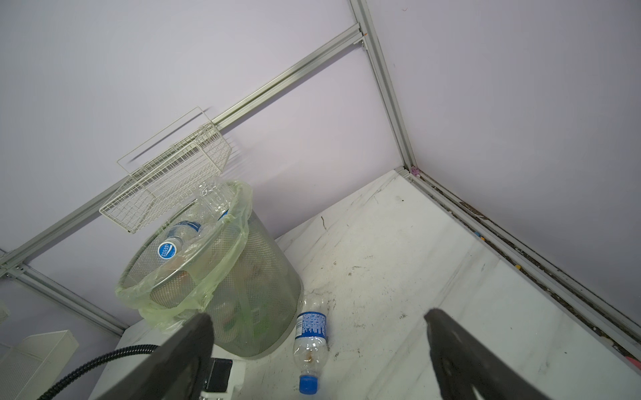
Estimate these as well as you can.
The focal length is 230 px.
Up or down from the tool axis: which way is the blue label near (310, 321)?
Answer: down
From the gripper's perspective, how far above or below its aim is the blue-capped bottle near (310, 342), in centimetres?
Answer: down 31.9 centimetres
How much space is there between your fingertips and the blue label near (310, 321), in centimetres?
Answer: roughly 37.4 centimetres
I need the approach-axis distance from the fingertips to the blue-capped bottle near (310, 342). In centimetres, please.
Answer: roughly 18.7 centimetres
